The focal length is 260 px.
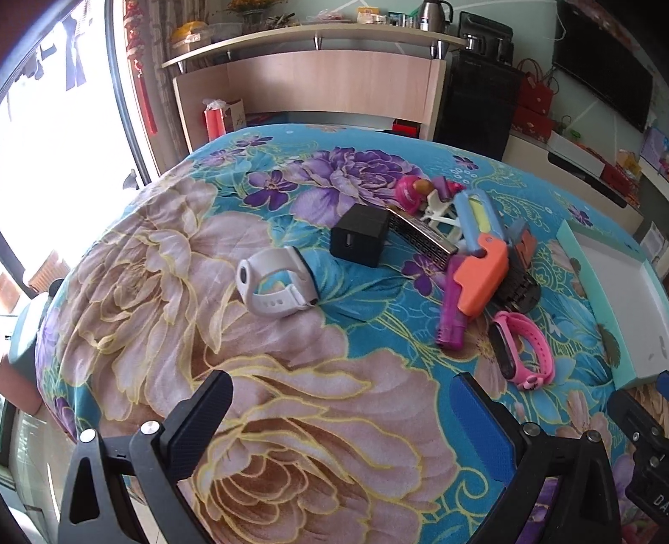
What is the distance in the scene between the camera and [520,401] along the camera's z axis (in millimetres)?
132

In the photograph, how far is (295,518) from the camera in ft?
0.305

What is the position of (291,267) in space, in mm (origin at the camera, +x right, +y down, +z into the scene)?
(-25, -3, 151)

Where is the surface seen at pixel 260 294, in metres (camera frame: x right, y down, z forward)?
(-0.058, 0.017, 0.196)

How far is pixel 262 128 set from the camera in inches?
18.68

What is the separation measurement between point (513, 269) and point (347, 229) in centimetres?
14.6

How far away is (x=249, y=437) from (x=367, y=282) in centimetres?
14.1

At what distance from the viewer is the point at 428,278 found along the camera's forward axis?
0.207 metres

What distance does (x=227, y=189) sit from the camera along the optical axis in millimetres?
296

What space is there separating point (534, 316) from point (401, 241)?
146mm

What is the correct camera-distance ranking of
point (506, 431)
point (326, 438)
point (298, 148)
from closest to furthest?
point (506, 431), point (326, 438), point (298, 148)

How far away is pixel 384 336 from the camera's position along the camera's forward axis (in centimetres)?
17.0

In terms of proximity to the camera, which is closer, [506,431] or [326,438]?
[506,431]

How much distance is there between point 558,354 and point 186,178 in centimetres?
46.8

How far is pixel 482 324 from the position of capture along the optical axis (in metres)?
0.179

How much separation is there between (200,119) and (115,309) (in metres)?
1.419

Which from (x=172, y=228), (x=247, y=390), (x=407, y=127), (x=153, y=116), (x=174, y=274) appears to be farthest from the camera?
(x=407, y=127)

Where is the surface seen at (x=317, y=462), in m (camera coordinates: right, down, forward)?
(-0.010, 0.106, 0.117)

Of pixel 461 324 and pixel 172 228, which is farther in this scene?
pixel 172 228

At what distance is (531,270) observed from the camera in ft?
0.741

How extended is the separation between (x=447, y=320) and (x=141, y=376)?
23.2cm

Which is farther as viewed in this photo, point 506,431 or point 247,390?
point 247,390

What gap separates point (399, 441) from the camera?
125 mm
